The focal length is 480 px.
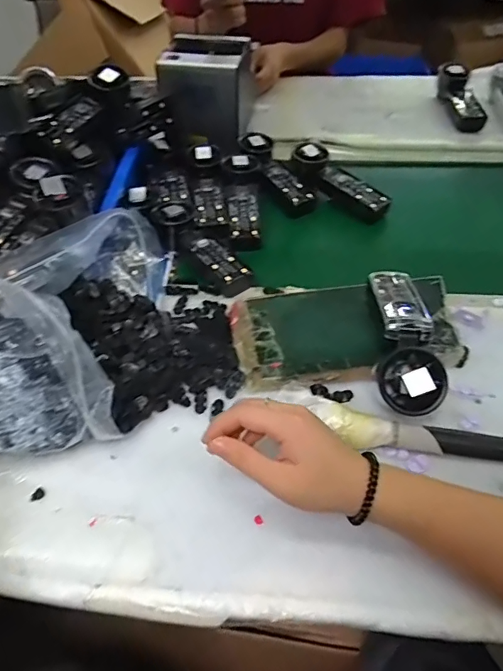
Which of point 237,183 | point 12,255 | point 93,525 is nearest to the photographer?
point 93,525

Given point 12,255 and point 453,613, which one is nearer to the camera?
point 453,613

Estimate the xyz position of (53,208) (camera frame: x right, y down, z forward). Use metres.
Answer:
(-0.213, -0.137, 0.497)

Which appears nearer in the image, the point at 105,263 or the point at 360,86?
the point at 105,263

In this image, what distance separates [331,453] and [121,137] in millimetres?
545

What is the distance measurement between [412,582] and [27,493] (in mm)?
320

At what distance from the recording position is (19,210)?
52.9cm

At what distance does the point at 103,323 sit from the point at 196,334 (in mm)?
101

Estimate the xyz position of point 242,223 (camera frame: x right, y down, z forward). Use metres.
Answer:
(-0.013, -0.153, 0.641)

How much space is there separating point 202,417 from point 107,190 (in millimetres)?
330

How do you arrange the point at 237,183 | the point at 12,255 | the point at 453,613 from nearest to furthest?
the point at 453,613
the point at 12,255
the point at 237,183

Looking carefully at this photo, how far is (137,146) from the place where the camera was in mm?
674

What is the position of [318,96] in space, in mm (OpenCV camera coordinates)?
(136, -488, 958)

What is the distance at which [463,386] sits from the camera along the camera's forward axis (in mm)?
486

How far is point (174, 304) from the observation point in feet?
1.831

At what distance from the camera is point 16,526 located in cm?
39.5

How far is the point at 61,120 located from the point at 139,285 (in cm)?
25.9

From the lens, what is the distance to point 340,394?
478 mm

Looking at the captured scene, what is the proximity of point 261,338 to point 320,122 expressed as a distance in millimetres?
650

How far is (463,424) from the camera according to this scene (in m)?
0.457

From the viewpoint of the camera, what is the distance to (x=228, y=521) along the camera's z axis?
400 mm

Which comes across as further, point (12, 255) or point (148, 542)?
point (12, 255)

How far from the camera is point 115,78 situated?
63.7 centimetres
